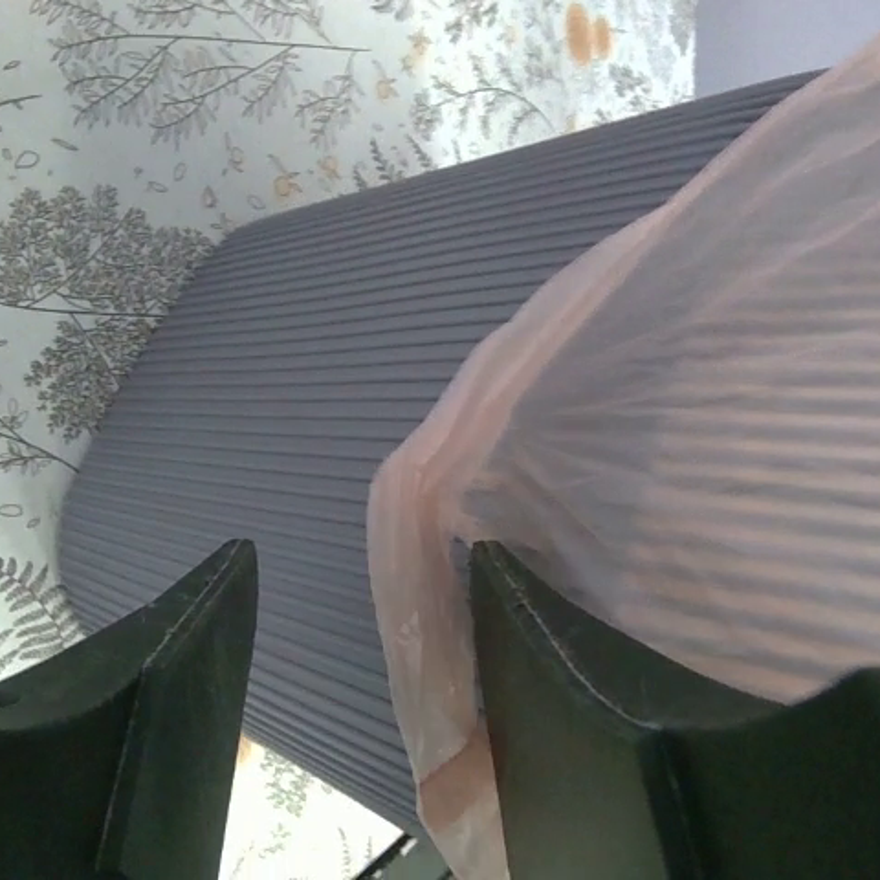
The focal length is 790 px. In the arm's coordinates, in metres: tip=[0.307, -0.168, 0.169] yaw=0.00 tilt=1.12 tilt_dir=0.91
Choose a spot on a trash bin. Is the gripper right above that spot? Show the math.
Trash bin: pixel (296, 424)
Going straight down, the gripper lands at: (368, 547)
Error right in the image: about 0.033 m, after correcting for the viewing angle (in raw pixels, the point is left of the landing spot)
Error up in the image: about 0.020 m
Image right, in the arm's axes = (cos(yaw), sin(yaw)) = (cos(0.00), sin(0.00)) = (1.000, 0.000)
Image up, in the arm's axes = (-sin(yaw), cos(yaw)) = (0.000, 1.000)
Move = error right * image right + error up * image up = 0.033 * (1.000, 0.000) + 0.020 * (0.000, 1.000) = (0.033, 0.020) m
Target = tip + move = (0.307, -0.168) + (0.033, 0.020) = (0.340, -0.148) m
Distance to move = sqrt(0.033^2 + 0.020^2) = 0.039 m
Lined up (within 0.02 m)? 0.039 >= 0.02, so no
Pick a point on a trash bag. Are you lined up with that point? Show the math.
Trash bag: pixel (809, 367)
Going straight down, the gripper lands at: (368, 547)
Error right in the image: about 0.020 m
Error up in the image: about 0.034 m
Image right, in the arm's axes = (cos(yaw), sin(yaw)) = (cos(0.00), sin(0.00)) = (1.000, 0.000)
Image up, in the arm's axes = (-sin(yaw), cos(yaw)) = (0.000, 1.000)
Move = error right * image right + error up * image up = 0.020 * (1.000, 0.000) + 0.034 * (0.000, 1.000) = (0.020, 0.034) m
Target = tip + move = (0.307, -0.168) + (0.020, 0.034) = (0.327, -0.134) m
Distance to move = sqrt(0.020^2 + 0.034^2) = 0.039 m
Lined up (within 0.02 m)? 0.039 >= 0.02, so no
